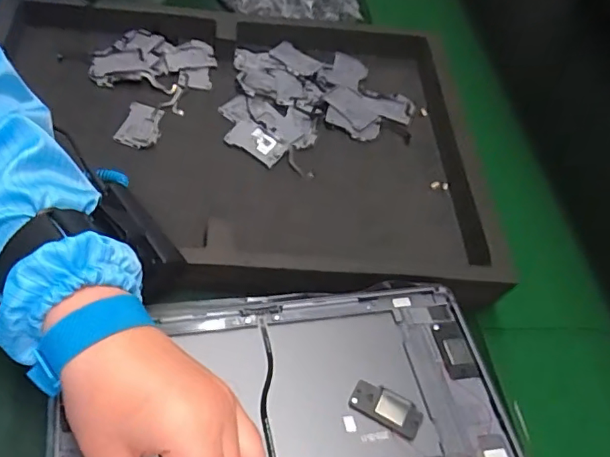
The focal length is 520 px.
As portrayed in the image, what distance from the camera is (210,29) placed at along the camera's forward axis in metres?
0.506

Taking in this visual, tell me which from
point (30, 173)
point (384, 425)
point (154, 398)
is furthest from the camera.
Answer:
point (384, 425)

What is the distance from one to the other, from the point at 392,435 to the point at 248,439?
0.092 metres

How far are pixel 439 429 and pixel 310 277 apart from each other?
0.125 meters

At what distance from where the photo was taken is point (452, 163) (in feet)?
1.570

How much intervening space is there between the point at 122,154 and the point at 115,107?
0.178 feet

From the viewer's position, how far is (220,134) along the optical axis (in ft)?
1.506

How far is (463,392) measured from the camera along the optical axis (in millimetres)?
329

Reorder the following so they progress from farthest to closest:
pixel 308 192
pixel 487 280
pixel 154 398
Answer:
pixel 308 192 → pixel 487 280 → pixel 154 398

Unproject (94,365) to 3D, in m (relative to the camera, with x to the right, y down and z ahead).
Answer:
(-0.094, 0.061, 0.219)

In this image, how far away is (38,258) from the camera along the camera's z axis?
230 mm

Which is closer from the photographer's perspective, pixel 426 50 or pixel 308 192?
pixel 308 192

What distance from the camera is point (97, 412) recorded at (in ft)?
0.702

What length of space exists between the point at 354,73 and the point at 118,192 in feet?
0.958

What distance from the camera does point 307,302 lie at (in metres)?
0.341

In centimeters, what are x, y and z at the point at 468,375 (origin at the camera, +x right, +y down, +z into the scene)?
(9.7, 9.0, 33.6)

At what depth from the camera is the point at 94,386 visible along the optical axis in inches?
8.49

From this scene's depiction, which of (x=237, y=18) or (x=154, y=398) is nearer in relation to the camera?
(x=154, y=398)

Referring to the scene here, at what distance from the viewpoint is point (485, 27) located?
47.37 inches

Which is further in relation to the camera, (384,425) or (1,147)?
(384,425)

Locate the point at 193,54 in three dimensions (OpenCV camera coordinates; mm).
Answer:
(-108, -165, 501)

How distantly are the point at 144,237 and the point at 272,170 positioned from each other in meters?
0.176

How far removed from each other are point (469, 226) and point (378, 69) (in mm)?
194
